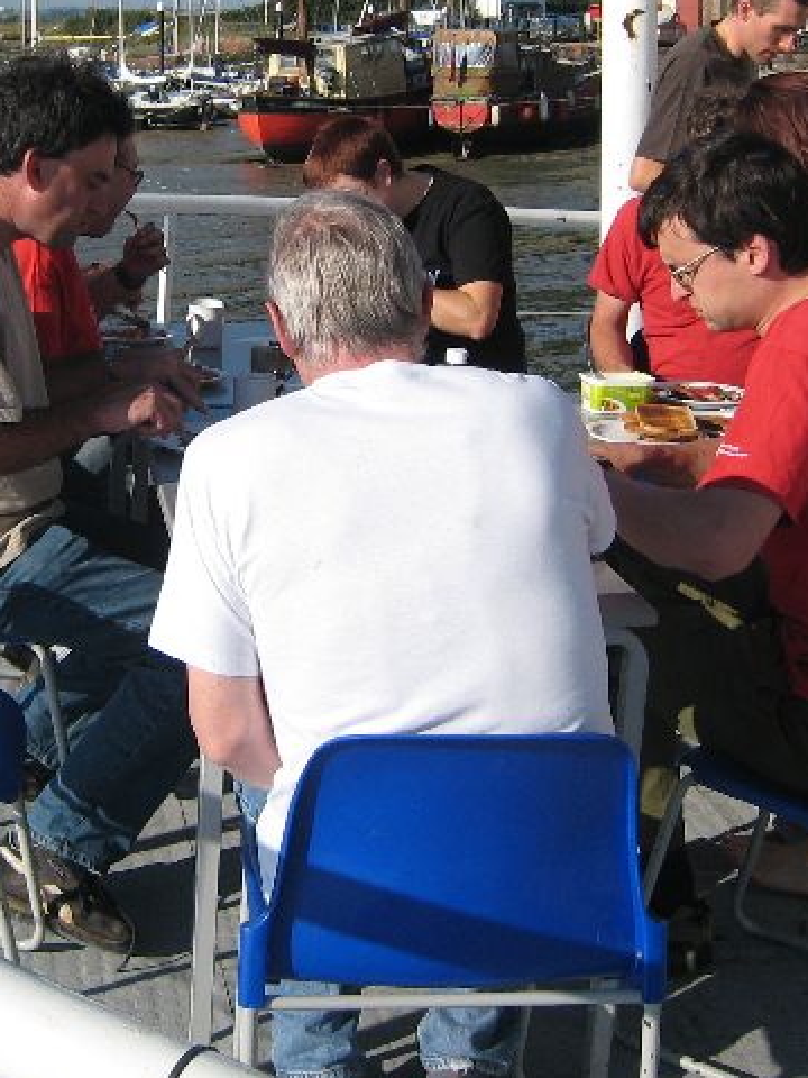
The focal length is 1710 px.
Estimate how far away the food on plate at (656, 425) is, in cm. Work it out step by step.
Endpoints: (624, 422), (697, 422)
True size ≈ 13.9 cm
Apparent size = 697 − 624 = 73 px
Depth = focal length × true size ÷ apparent size = 1710 × 13.9 ÷ 73 = 325.6 cm
